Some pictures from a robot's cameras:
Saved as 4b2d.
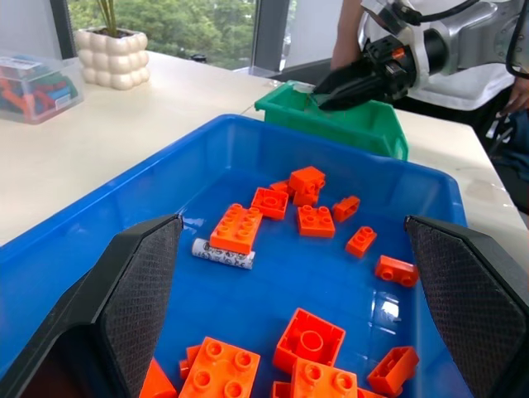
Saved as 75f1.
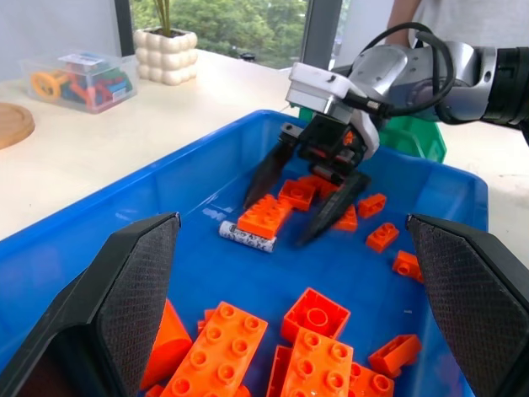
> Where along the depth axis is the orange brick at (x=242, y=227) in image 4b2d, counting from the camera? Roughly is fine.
Looks like 254 millimetres.
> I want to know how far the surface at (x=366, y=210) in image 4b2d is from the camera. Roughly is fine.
Depth: 324 millimetres.
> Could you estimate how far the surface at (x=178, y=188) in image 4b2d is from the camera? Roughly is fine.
Depth: 279 millimetres.
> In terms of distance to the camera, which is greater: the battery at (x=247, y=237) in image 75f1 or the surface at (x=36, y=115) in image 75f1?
The surface at (x=36, y=115) in image 75f1 is the farther one.
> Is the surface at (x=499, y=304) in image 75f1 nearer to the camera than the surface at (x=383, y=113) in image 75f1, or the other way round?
The nearer one is the surface at (x=499, y=304) in image 75f1.
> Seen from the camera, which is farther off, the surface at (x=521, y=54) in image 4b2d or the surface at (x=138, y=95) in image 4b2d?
The surface at (x=138, y=95) in image 4b2d is further away.
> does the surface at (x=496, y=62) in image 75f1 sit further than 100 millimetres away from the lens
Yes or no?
Yes
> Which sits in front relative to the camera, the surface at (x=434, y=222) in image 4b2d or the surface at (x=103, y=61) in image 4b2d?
Going with the surface at (x=434, y=222) in image 4b2d.
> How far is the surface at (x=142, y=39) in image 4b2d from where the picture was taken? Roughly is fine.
Depth: 554 millimetres.
